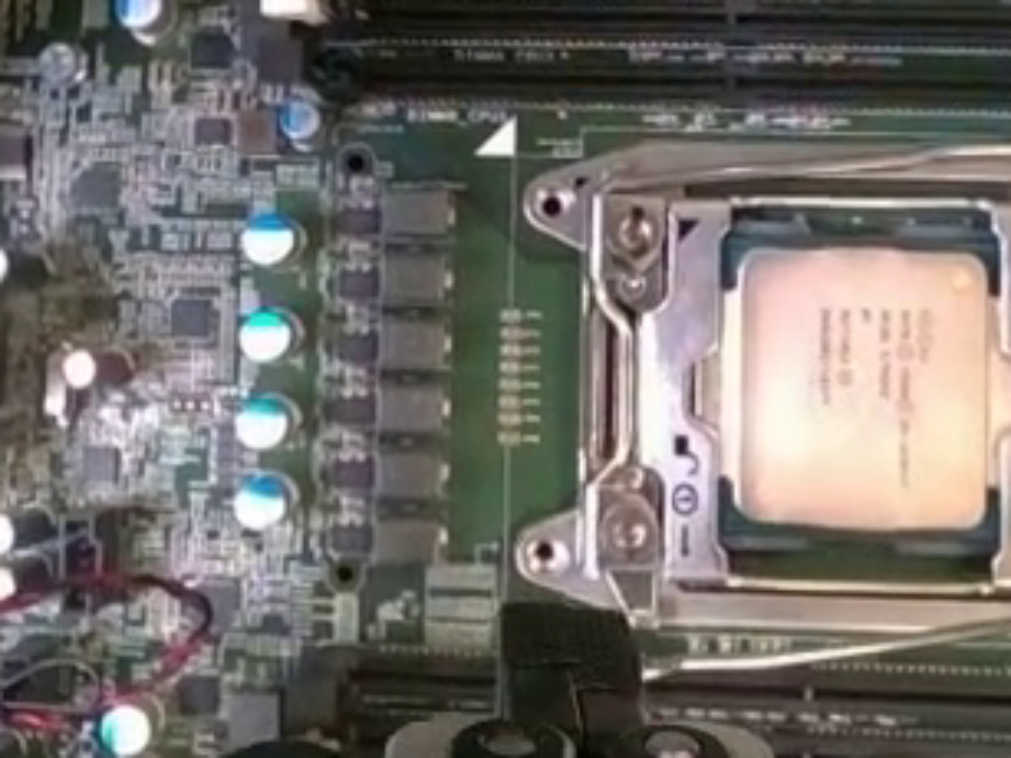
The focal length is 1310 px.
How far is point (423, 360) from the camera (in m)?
0.20
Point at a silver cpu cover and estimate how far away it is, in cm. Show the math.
Pixel: (851, 344)
Opposite edges: (848, 632), (856, 145)
Size in pixels = sqrt((856 - 848)^2 + (632 - 145)^2) = 487 px
True size: about 7.6 cm
Distance = focal length * true size / size in pixels = 1310 * 7.6 / 487 = 20.4 cm
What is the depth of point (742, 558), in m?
0.20
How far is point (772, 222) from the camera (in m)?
0.20
